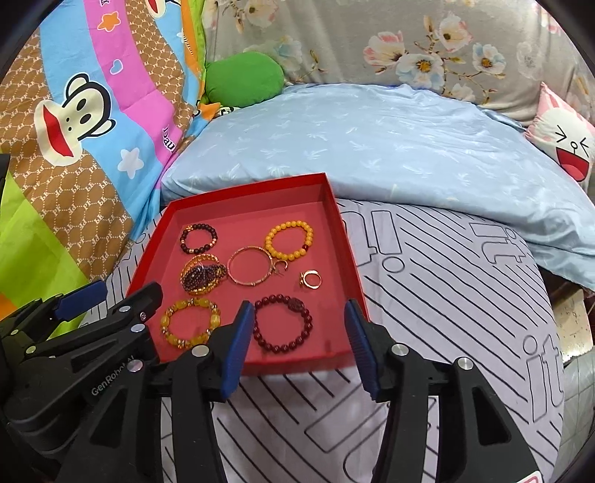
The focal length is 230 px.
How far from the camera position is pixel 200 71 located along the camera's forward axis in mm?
587

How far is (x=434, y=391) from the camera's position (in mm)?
62

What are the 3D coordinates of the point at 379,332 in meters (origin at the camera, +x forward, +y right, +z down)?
(0.090, 0.034, 0.035)

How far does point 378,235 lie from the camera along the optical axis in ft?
0.91

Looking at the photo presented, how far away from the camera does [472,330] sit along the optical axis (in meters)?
0.17

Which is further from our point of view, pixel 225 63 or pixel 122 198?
pixel 225 63

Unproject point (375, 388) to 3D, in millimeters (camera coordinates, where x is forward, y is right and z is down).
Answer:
(64, 26, 46)

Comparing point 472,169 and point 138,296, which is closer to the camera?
point 138,296

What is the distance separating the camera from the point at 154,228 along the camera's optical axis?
1.172ft

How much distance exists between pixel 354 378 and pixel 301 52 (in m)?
1.11

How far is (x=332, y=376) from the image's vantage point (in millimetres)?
174

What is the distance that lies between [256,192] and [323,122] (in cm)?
31.6

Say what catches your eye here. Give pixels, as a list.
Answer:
- dark red bracelet (283, 323)

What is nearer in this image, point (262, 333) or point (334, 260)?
point (262, 333)

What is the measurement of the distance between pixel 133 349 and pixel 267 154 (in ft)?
1.29

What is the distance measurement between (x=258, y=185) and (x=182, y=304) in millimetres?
185

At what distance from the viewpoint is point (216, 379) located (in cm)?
6.6

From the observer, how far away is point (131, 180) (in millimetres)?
340
